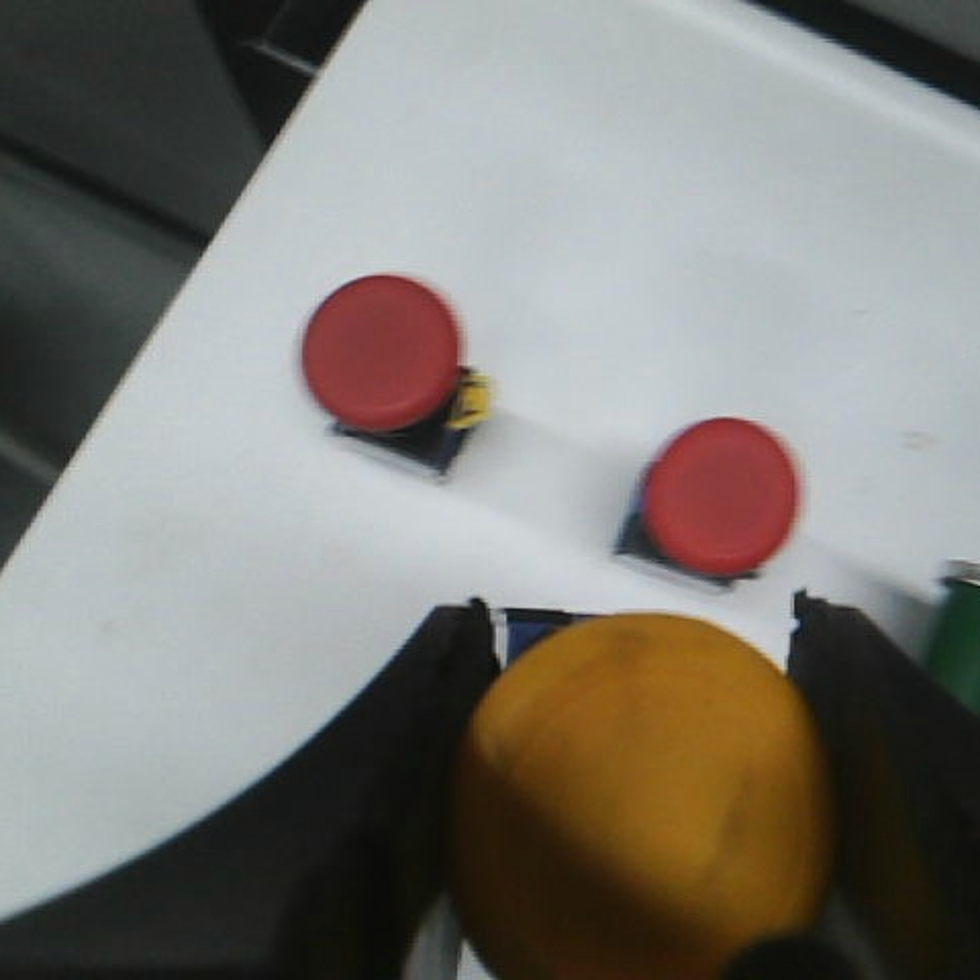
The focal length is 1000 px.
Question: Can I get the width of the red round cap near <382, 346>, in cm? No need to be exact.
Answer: 4 cm

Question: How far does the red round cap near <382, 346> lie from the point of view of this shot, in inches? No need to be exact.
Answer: 9 in

